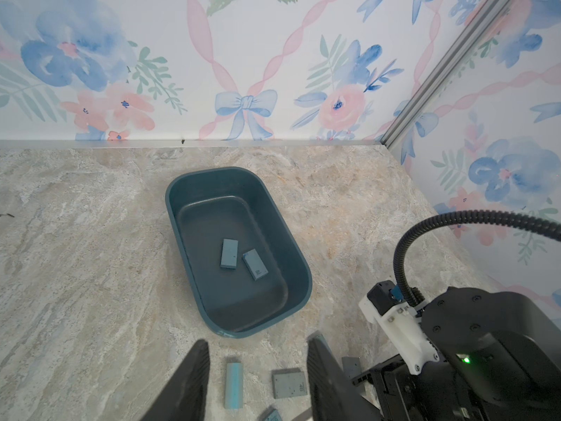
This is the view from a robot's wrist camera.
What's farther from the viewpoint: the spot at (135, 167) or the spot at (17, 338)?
the spot at (135, 167)
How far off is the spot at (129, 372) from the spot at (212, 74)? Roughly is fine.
I get 46 centimeters.
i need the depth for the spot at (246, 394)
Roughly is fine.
That's 29 centimeters.
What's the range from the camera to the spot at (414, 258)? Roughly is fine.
That's 53 centimeters.
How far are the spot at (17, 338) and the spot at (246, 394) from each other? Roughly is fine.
Looks like 27 centimeters.
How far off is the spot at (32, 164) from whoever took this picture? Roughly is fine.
Close to 35 centimeters.
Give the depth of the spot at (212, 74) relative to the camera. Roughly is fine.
Its depth is about 44 centimeters.
